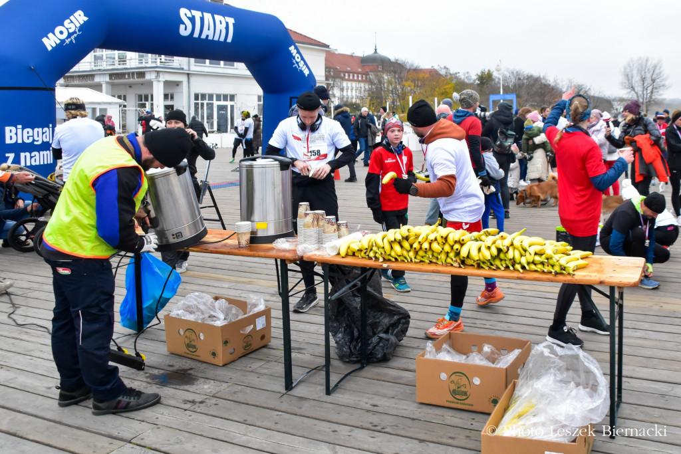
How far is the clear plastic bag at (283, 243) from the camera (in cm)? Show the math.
Opposite edges: (272, 244), (297, 243)
Real span ≈ 15.9 cm
Apparent span = √((297 - 272)² + (244 - 243)²) = 25 px
Focal length ≈ 580 px
Distance from the camera = focal length · real span / apparent span = 580 · 15.9 / 25 = 368.9 cm
